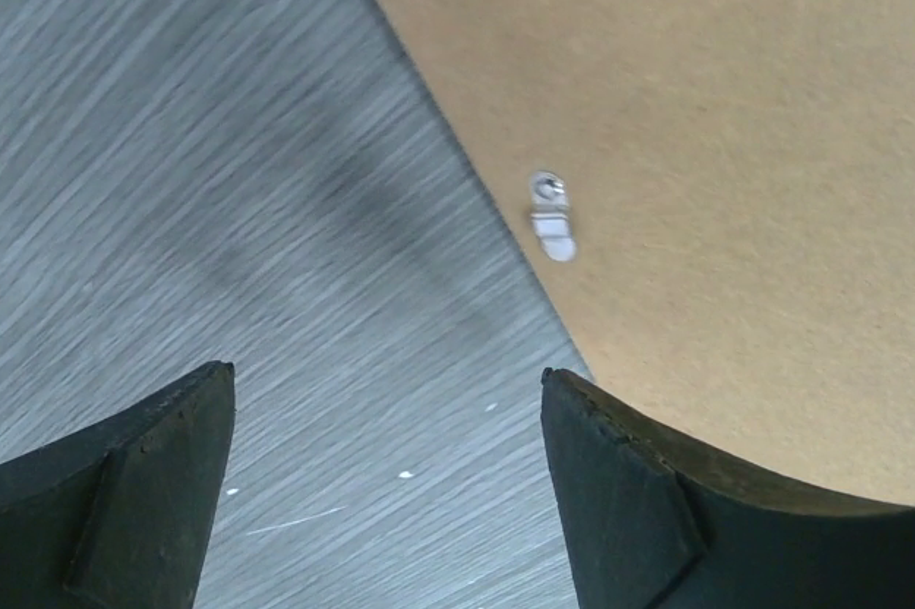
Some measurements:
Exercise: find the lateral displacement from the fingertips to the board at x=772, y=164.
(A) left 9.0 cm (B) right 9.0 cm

B

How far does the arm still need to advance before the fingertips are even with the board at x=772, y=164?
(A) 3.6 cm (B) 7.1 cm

A

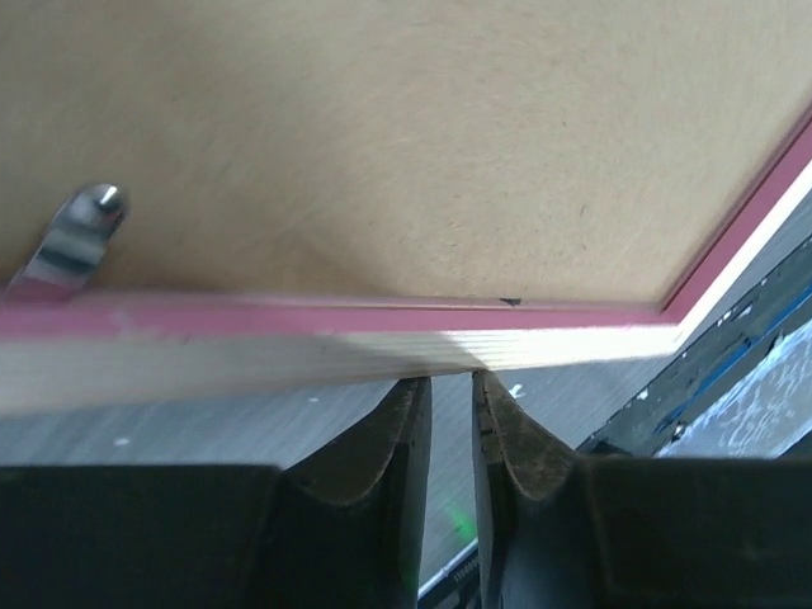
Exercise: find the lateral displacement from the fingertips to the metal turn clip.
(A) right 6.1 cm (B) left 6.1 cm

B

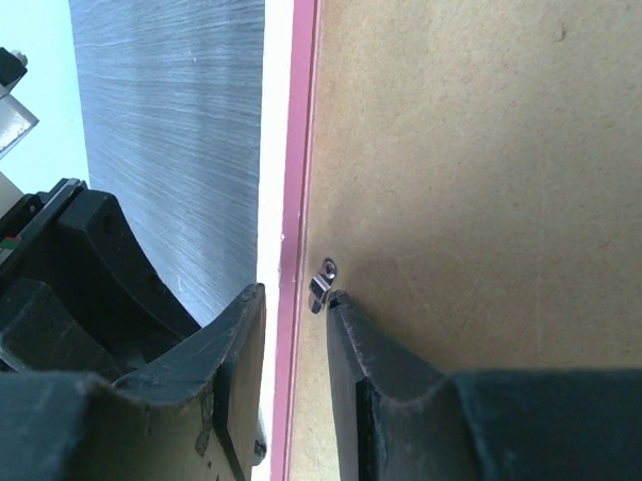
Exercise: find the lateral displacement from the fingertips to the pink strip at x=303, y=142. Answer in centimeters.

right 0.3 cm

